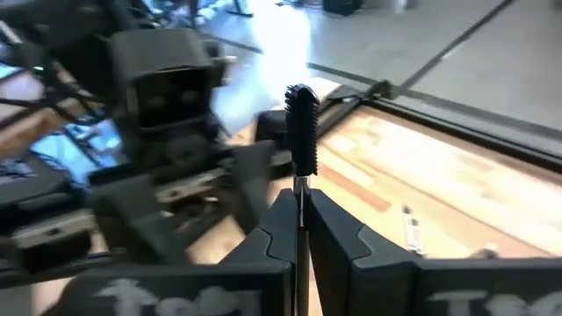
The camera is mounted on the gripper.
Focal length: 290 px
I'd like the distance from the camera to point (131, 52). Point (131, 52) sits 140 millimeters from the camera.
Work out how far point (530, 40) is from point (131, 52). As the crow flies, point (530, 40) to point (131, 52) is 2771 millimeters.
Find which of point (483, 156) and point (428, 28) lies farther from the camera. Seen from the camera, of point (483, 156) and point (428, 28) the further one is point (428, 28).
Point (257, 196) to point (390, 170), how far? The vector from point (257, 196) to point (390, 170) has a length of 389 millimeters.
Which lies at the greater depth: point (530, 40) or point (390, 170)? Of the two, point (530, 40) and point (390, 170), the farther is point (530, 40).
I want to know how far point (257, 196) is from the camera. Relative to the camera, point (257, 196) sits at a depth of 162 millimeters.
How far is point (274, 81) away from point (483, 156)? In the real scene, point (274, 81) and point (483, 156) are separated by 2289 millimeters, point to point.
So how far away from us is point (274, 81) in this picture? The camera sees point (274, 81) at a depth of 2612 millimeters.
